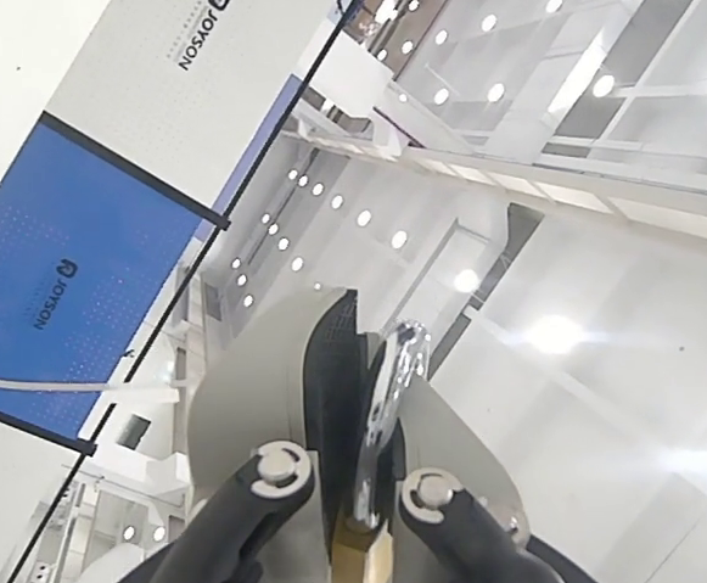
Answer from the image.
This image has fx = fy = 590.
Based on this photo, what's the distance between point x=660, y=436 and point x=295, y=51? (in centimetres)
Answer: Approx. 668.8cm.
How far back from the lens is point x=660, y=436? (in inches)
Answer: Approx. 280.6in.
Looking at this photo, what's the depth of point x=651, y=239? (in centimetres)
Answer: Approx. 831.4cm.
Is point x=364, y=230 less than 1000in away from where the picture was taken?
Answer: Yes.
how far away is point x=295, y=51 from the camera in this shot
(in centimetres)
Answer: Approx. 283.8cm.
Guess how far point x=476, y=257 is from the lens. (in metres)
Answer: Approx. 11.370m.
